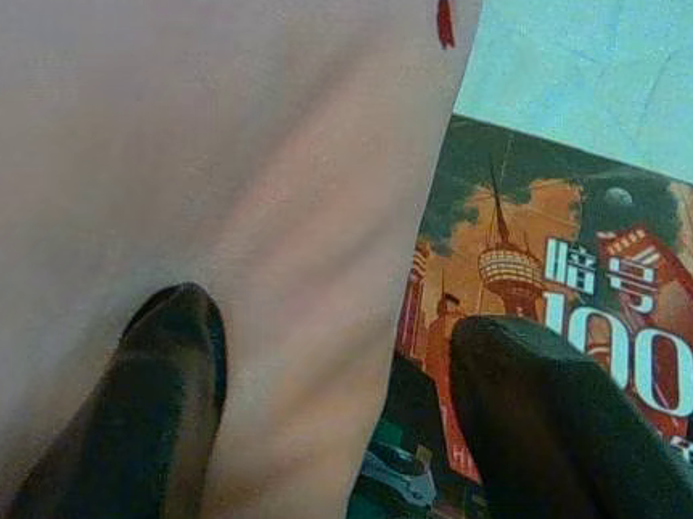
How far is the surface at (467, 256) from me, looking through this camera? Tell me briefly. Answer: Around 0.19 m.
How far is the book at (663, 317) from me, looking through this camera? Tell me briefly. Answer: Around 0.20 m.
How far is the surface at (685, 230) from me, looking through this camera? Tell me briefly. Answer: Around 0.23 m.
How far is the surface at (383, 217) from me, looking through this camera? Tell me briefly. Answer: Around 0.12 m.
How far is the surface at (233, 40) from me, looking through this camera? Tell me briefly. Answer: Around 0.10 m.
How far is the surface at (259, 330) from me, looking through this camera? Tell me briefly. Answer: Around 0.11 m.
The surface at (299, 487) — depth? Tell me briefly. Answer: About 0.11 m from the camera.
